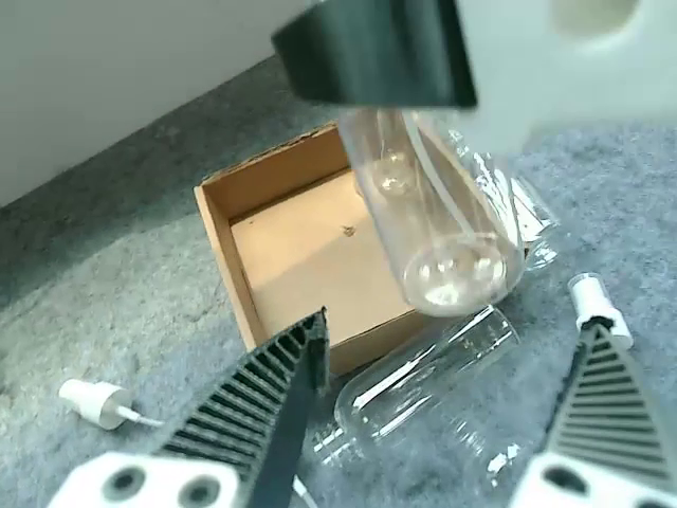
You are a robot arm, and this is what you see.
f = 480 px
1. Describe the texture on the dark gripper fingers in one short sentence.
The dark gripper fingers have a row of parallel ridges.
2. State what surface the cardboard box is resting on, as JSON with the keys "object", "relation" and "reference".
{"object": "cardboard box", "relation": "on", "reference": "grey carpet"}
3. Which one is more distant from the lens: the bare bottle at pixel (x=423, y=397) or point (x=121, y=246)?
point (x=121, y=246)
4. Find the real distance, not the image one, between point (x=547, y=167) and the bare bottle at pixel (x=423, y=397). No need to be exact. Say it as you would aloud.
eighteen centimetres
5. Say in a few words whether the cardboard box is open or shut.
Open at the top
